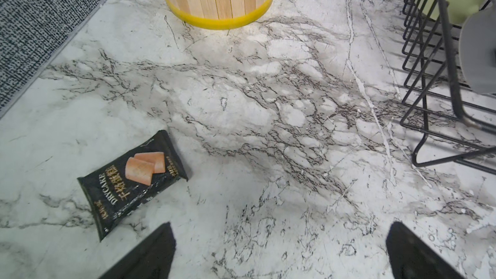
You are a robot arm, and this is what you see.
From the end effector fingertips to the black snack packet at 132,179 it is 147 millimetres.
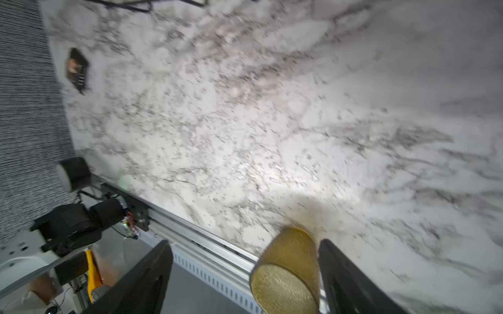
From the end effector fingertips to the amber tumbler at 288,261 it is 111 millimetres.
